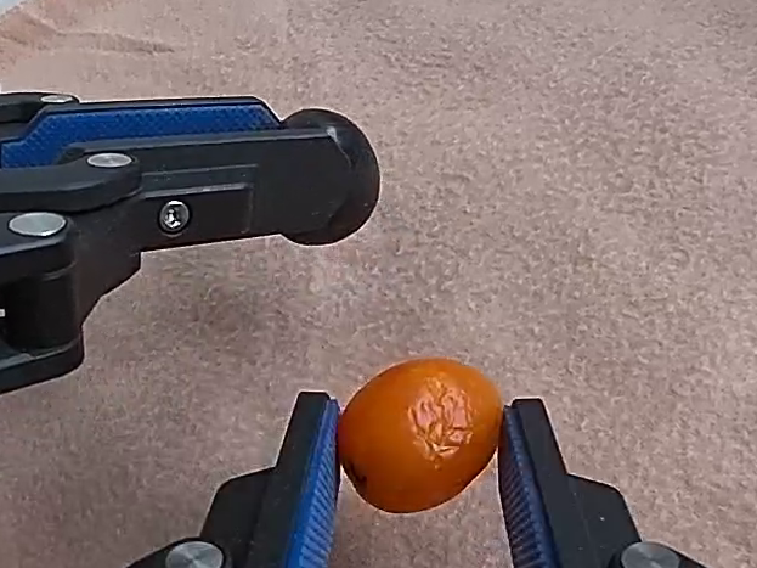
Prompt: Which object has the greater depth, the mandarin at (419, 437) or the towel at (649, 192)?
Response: The towel

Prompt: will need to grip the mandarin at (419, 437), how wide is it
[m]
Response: 0.028 metres

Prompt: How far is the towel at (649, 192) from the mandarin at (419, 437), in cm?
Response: 10.0 centimetres

